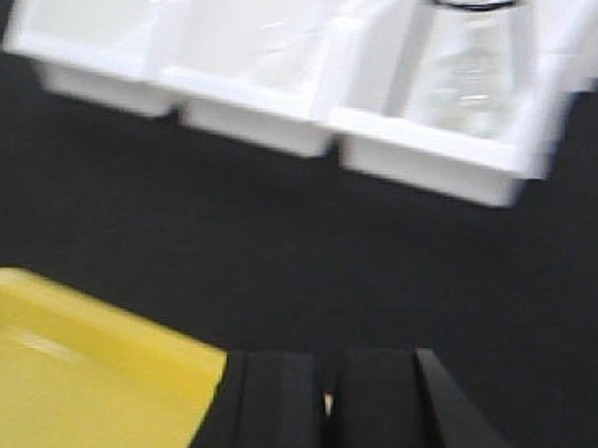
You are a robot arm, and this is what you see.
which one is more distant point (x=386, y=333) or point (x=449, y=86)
Point (x=449, y=86)
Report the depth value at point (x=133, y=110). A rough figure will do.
Approximately 74 cm
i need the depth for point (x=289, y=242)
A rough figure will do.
Approximately 59 cm
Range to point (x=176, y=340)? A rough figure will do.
Approximately 48 cm
